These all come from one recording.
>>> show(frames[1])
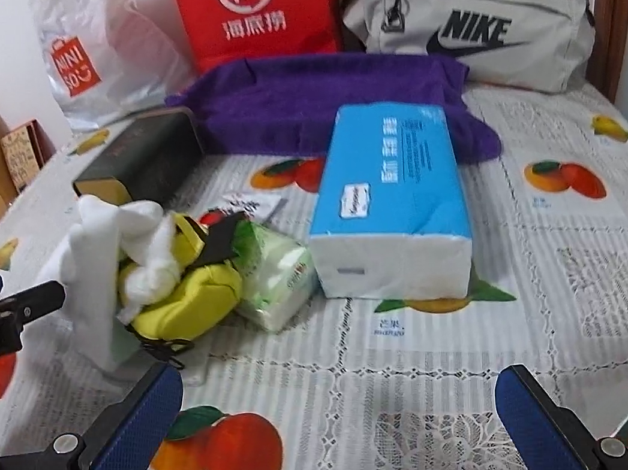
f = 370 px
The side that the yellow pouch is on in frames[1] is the left.
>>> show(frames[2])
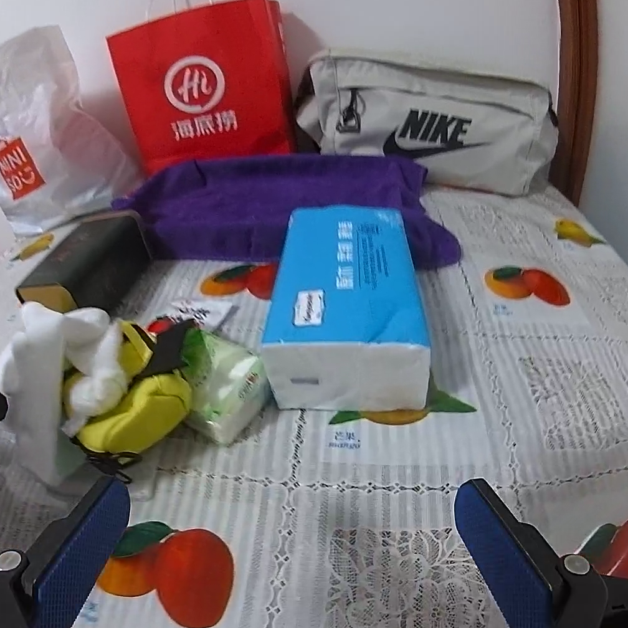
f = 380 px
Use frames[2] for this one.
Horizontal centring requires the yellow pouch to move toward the right.
